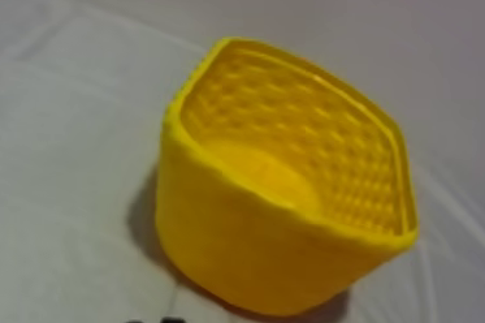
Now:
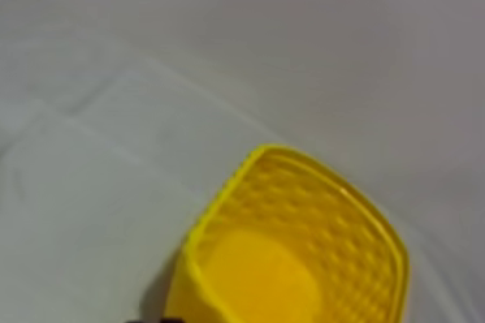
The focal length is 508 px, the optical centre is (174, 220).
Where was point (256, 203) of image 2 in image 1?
[230, 108]
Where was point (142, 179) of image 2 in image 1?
[106, 106]
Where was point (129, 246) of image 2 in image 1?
[104, 166]
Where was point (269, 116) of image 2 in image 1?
hidden
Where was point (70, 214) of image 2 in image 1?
[37, 143]
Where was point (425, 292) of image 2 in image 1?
[421, 189]
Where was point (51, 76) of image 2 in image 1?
out of view
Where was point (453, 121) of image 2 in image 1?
[410, 16]
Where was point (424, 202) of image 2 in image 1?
[398, 105]
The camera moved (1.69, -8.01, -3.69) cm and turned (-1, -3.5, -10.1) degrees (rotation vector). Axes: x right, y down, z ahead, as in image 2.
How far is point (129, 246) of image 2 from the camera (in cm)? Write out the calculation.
In image 1: (104, 166)
Lens distortion: small
Corrected for the turn = (104, 166) rotated by (1, 3.5, 10.1) degrees = (146, 149)
Parallax in y = 149 - 246 = -97 px
Pixels from centre = 149 - 220 = -71 px
Depth = (focal length * move down - pixels from centre * move ahead) / parallax = (508 * (-8.01) - (-71) * (-3.69)) / (-97) = (-4069.08 - 261.99) / (-97) = -4331.07 / (-97) = 44.7 cm
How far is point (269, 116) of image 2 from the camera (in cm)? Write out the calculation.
In image 1: hidden, so can't triangulate
Depth: about 63.7 cm
